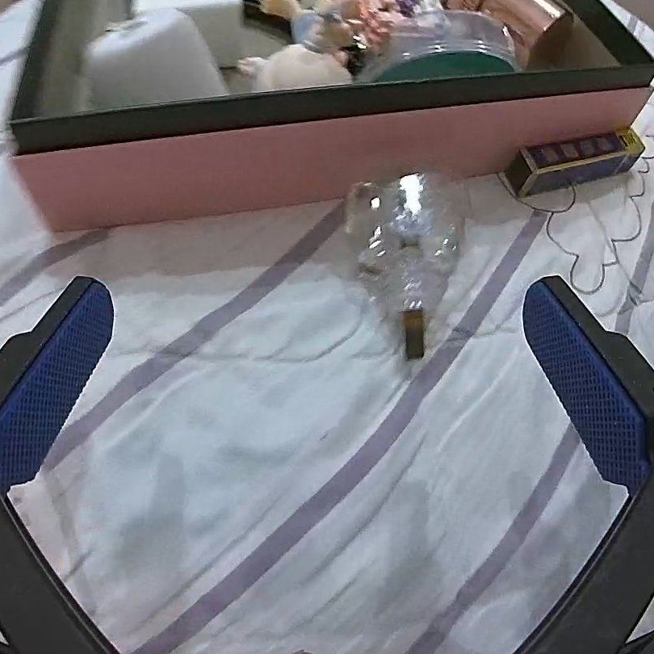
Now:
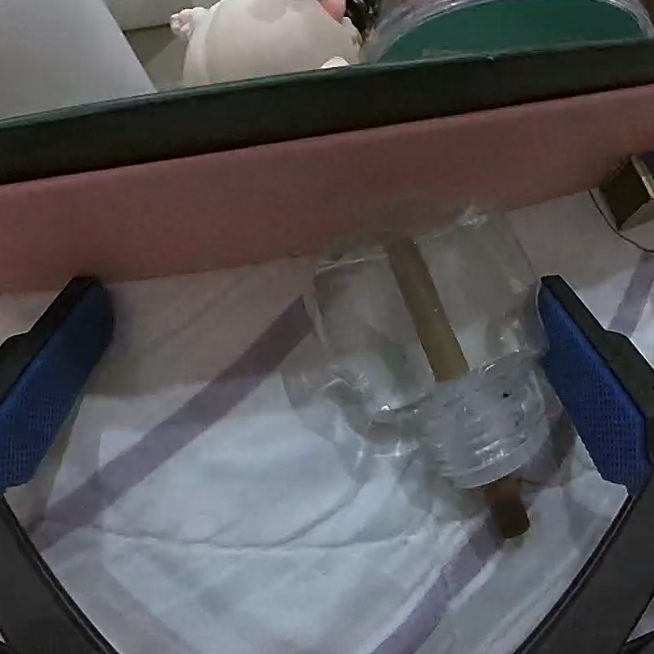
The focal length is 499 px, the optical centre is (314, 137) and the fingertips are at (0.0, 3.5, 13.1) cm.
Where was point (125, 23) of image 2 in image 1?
[218, 63]
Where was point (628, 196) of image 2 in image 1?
[521, 173]
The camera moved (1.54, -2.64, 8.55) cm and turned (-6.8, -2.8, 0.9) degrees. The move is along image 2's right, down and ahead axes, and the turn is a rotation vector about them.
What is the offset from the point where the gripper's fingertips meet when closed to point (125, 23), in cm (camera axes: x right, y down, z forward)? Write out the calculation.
In image 1: (218, 63)
Lens distortion: too large to triangulate
Estimated depth ≈ 14.4 cm
Right of the camera ≈ -5.8 cm
Down from the camera ≈ -3.5 cm
Offset = (right, down, depth) - fingertips = (-5.8, -3.5, 14.4) - (0.0, 3.5, 13.1) = (-5.8, -7.0, 1.3) cm
Between the fingers? no
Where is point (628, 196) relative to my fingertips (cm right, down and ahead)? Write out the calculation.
In image 1: (521, 173)
Lens distortion: too large to triangulate
Estimated depth ≈ 11.7 cm
Right of the camera ≈ 8.7 cm
Down from the camera ≈ 1.6 cm
Offset = (right, down, depth) - fingertips = (8.7, 1.6, 11.7) - (0.0, 3.5, 13.1) = (8.7, -1.9, -1.4) cm
Between the fingers? no
